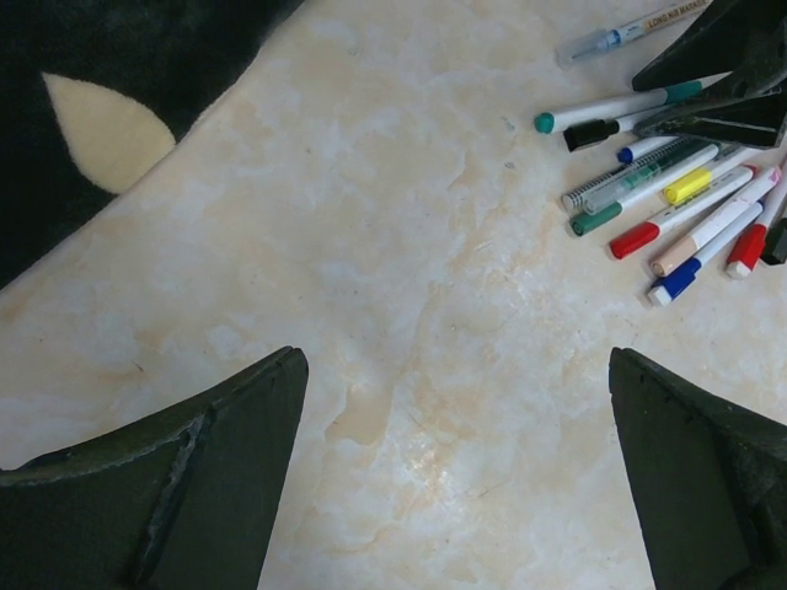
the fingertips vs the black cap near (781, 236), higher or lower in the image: lower
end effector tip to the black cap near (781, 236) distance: 30.6 centimeters
